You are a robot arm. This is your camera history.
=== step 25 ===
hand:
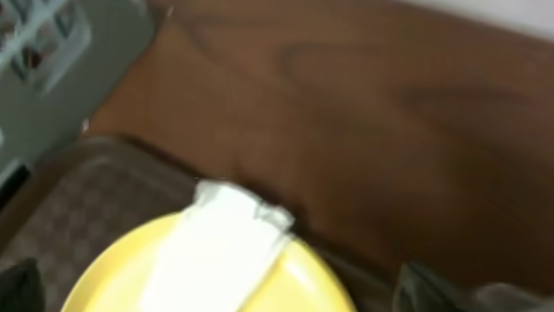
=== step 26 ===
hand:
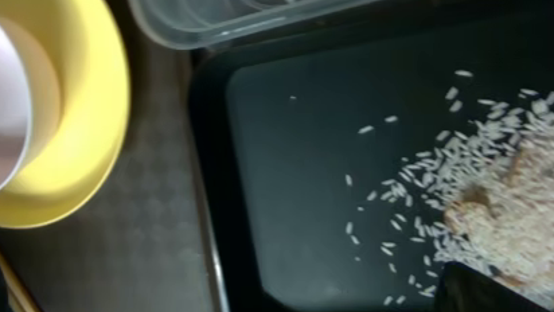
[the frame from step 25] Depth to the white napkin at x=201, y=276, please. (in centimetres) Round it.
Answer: about 27 centimeters
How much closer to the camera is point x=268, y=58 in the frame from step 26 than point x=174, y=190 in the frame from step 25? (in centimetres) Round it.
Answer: 7 centimeters
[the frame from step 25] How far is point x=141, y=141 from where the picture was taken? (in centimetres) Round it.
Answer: about 33 centimeters
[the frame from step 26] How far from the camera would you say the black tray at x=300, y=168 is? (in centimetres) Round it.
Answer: about 26 centimeters
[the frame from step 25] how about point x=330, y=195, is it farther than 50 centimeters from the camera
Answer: no
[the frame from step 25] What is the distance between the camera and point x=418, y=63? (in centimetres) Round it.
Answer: about 38 centimeters
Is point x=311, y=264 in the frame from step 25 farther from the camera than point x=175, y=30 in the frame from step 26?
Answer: yes
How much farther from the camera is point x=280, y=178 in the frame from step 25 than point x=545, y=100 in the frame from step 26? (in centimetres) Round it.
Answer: 10 centimeters
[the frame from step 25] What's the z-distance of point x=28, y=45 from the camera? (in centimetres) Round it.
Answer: about 25 centimeters
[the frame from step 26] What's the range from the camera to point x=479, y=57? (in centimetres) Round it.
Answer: about 23 centimeters
